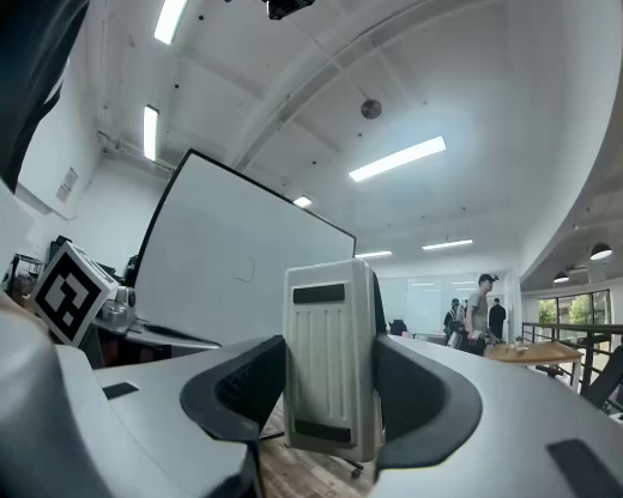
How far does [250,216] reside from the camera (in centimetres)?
91.1

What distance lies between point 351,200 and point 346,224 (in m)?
1.16

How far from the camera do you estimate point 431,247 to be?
375.1cm

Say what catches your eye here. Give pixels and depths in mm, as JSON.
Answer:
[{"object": "white ribbed eraser", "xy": [331, 356], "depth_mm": 89}]

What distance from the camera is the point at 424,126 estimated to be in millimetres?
1817

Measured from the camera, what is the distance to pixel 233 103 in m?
1.97

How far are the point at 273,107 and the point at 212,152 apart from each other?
5.362 ft

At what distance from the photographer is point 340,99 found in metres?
1.82

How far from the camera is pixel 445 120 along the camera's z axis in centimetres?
162.7

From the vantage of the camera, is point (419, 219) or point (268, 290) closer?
point (268, 290)

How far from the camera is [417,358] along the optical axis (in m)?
0.06

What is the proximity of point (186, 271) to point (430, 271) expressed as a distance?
16.457 ft

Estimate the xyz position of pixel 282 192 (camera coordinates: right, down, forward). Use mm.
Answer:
(-686, -1292, 4036)

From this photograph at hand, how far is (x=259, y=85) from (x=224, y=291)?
231.4 cm

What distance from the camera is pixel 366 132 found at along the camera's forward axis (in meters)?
2.19

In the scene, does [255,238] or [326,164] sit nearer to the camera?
[255,238]

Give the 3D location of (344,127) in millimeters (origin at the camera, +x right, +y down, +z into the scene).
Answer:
(419, -1703, 2203)

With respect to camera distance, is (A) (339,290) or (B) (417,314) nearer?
(A) (339,290)
